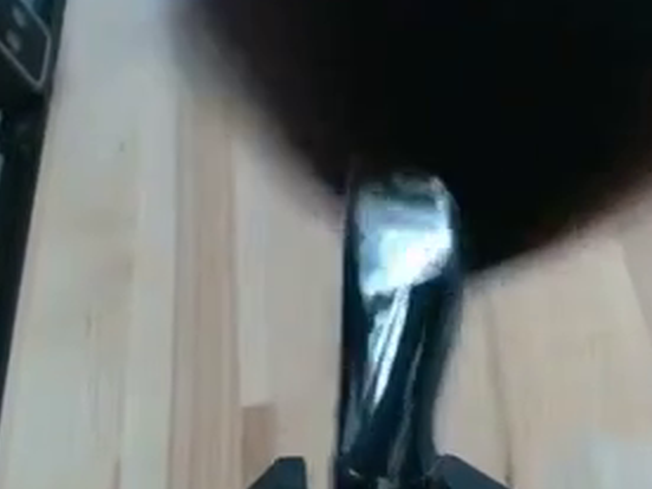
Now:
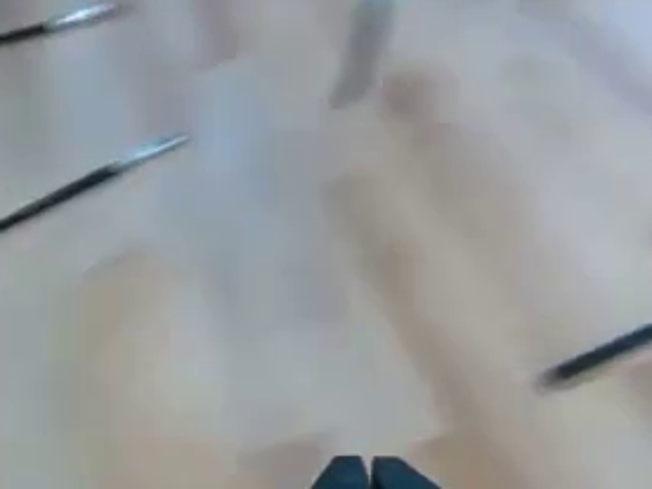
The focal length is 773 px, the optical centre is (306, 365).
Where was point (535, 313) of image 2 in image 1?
out of view
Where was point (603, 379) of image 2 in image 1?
out of view
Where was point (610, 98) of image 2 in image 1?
out of view
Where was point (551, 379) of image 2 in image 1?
out of view
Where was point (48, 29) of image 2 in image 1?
out of view
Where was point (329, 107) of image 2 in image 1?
out of view
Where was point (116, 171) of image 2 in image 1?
out of view
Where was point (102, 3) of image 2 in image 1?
out of view
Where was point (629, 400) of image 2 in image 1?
out of view
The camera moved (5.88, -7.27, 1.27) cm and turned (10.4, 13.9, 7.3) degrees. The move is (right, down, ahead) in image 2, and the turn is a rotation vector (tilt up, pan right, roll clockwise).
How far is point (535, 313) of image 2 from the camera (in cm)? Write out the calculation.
Match in image 1: out of view, so can't triangulate
Estimated depth ~ 31.3 cm
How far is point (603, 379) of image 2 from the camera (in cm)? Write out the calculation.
Match in image 1: out of view, so can't triangulate
Estimated depth ~ 29.0 cm
